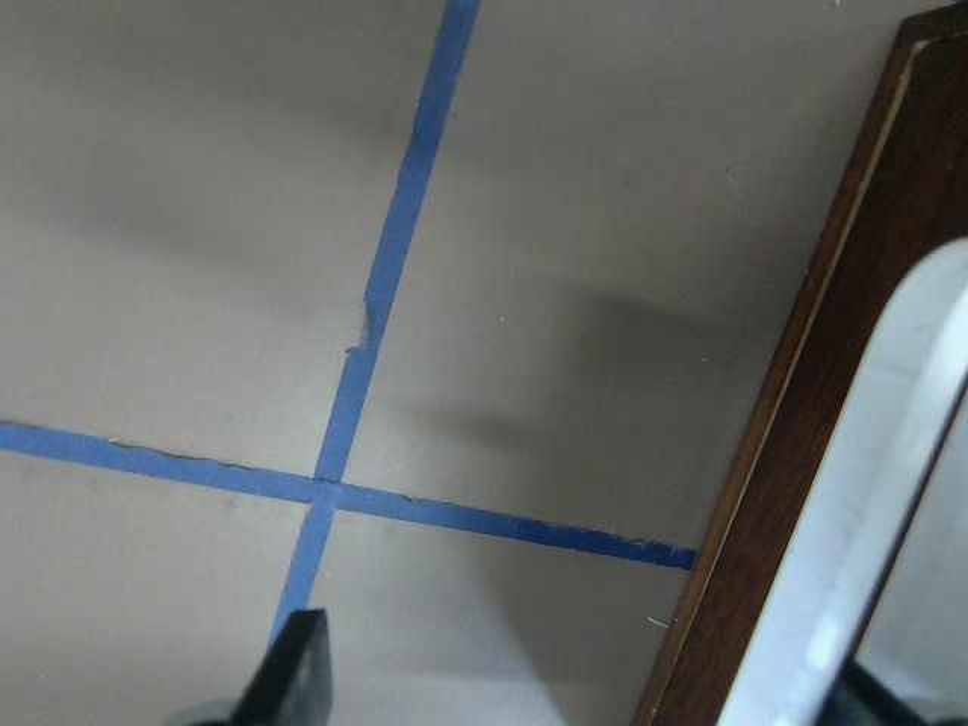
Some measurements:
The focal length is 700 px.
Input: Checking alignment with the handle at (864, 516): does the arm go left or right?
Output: To grasp the handle at (864, 516), the jaws have to slide right.
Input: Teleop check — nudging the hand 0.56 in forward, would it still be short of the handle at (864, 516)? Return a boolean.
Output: True
